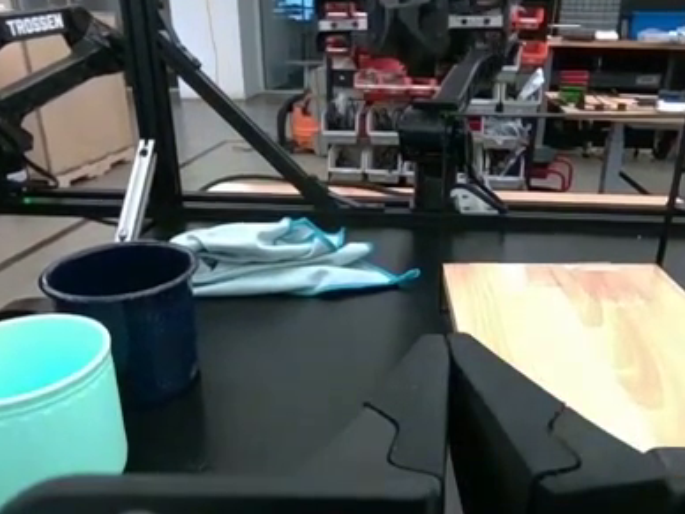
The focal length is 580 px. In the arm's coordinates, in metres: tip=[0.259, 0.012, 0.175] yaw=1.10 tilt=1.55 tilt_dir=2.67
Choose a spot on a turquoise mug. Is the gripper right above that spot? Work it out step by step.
Turquoise mug: pixel (6, 405)
Where the gripper would land: below the picture
Gap right in the picture ≈ -0.182 m
Gap up in the picture ≈ 0.115 m
Picture right, in the arm's axes = (cos(yaw), sin(yaw)) = (cos(1.10), sin(1.10)) = (0.454, 0.891)
Picture up, in the arm's axes = (-sin(yaw), cos(yaw)) = (-0.891, 0.454)
Move = gap right × picture right + gap up × picture up = -0.182 × (0.454, 0.891) + 0.115 × (-0.891, 0.454) = (-0.185, -0.110) m
Goal = tip + move = (0.259, 0.012) + (-0.185, -0.110) = (0.074, -0.098) m
Length of the move = √((-0.185)² + (-0.110)²) = 0.215 m
Lined up (within 0.02 m)? 0.215 ≥ 0.02, so no
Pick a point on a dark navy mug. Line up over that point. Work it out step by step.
Dark navy mug: pixel (124, 317)
Where the gripper would land: below the picture
Gap right in the picture ≈ -0.179 m
Gap up in the picture ≈ 0.225 m
Picture right, in the arm's axes = (cos(yaw), sin(yaw)) = (cos(1.10), sin(1.10)) = (0.454, 0.891)
Picture up, in the arm's axes = (-sin(yaw), cos(yaw)) = (-0.891, 0.454)
Move = gap right × picture right + gap up × picture up = -0.179 × (0.454, 0.891) + 0.225 × (-0.891, 0.454) = (-0.282, -0.057) m
Goal = tip + move = (0.259, 0.012) + (-0.282, -0.057) = (-0.023, -0.045) m
Length of the move = √((-0.282)² + (-0.057)²) = 0.288 m
Lined up before moving (within 0.02 m)? 0.288 ≥ 0.02, so no
